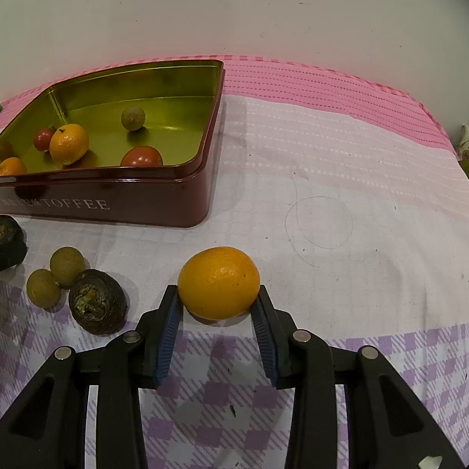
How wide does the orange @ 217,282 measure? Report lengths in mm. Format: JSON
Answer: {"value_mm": 38}
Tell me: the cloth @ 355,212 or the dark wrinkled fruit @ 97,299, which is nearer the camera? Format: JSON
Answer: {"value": "dark wrinkled fruit"}
